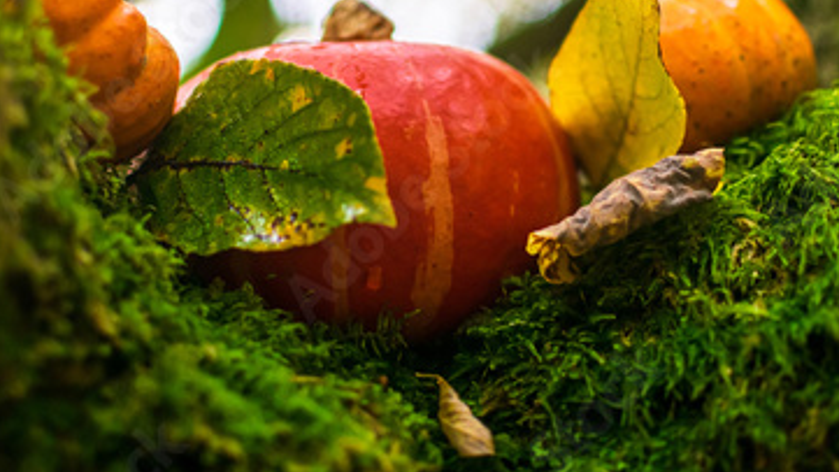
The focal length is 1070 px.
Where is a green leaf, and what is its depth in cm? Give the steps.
Pixel: (263, 161)
Opposite edges: (135, 184), (377, 140)
Span in pixels = sqrt((377 - 135)**2 + (184 - 140)**2) = 246 px
True span ~ 7.7 cm
Distance from the camera = focal length * true span / span in pixels = 1070 * 7.7 / 246 = 33.5 cm
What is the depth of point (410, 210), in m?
0.372
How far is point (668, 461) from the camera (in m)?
0.308
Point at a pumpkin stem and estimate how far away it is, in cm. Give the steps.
Pixel: (356, 22)
Opposite edges: (326, 19), (393, 26)
Span in pixels = sqrt((393 - 326)**2 + (26 - 19)**2) = 67 px
True span ~ 2.8 cm
Distance from the camera = focal length * true span / span in pixels = 1070 * 2.8 / 67 = 44.7 cm
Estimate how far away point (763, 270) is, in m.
0.336
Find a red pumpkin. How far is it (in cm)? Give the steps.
Pixel: (435, 191)
Opposite edges: (305, 317), (524, 80)
Span in pixels = sqrt((524 - 305)**2 + (317 - 80)**2) = 323 px
True span ~ 11.5 cm
Distance from the camera = focal length * true span / span in pixels = 1070 * 11.5 / 323 = 38.1 cm
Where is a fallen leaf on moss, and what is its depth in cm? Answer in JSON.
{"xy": [617, 84], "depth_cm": 39.9}
